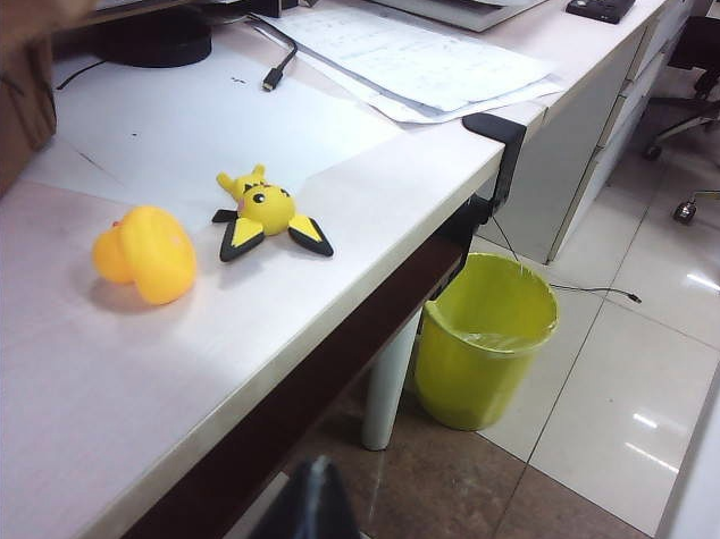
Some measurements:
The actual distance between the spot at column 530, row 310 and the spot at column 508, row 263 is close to 101mm.
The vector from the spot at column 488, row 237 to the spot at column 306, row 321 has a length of 1466mm.
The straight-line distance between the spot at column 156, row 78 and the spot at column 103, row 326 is 300mm.
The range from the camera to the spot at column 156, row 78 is 467mm.
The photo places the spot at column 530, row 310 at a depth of 1004mm.
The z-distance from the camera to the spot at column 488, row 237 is 1651mm.
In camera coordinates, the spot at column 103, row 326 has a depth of 249mm.
